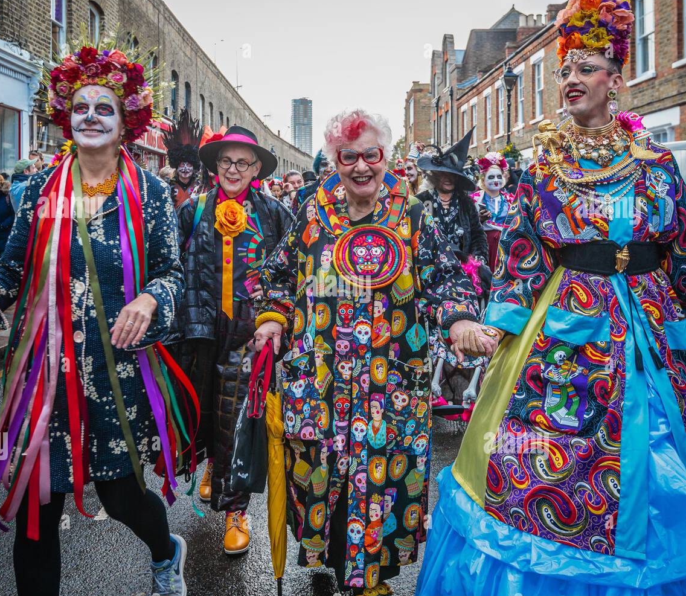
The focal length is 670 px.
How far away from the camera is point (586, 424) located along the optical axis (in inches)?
88.2

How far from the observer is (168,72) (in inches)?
998

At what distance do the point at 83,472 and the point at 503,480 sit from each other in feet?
4.83

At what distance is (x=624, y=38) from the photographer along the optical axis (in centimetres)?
258

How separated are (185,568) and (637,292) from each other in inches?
92.7

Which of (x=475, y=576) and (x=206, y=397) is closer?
(x=475, y=576)

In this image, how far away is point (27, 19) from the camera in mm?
14207

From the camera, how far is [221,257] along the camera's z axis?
3.74m

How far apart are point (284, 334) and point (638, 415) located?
1453 mm

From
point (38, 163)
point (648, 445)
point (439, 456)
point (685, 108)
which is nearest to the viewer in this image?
point (648, 445)

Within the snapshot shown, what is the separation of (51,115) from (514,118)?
87.9ft

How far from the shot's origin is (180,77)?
26998 mm

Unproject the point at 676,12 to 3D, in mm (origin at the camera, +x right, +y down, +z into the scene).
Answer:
(7139, -6120, 14580)

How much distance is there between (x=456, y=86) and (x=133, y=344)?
39.4 metres

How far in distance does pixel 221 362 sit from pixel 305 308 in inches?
43.4

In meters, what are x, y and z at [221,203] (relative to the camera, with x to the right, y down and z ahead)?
(-0.69, -0.54, 3.83)

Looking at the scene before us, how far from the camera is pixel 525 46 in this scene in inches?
957

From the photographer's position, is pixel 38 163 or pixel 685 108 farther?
pixel 685 108

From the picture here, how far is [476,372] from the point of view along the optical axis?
5.60 meters

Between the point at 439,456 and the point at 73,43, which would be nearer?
the point at 73,43

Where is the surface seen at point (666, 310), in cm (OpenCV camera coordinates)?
(116, 4, 241)

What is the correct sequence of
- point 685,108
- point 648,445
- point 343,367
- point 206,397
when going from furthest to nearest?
point 685,108, point 206,397, point 343,367, point 648,445

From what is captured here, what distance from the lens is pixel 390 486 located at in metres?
2.68
